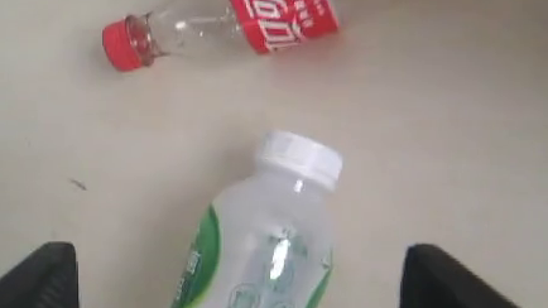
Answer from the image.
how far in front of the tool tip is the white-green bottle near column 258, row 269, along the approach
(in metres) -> 0.115 m
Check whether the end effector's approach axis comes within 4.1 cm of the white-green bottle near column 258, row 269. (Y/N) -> N
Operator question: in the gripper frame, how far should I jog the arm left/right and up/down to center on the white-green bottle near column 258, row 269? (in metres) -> 0.008 m right and 0.074 m down
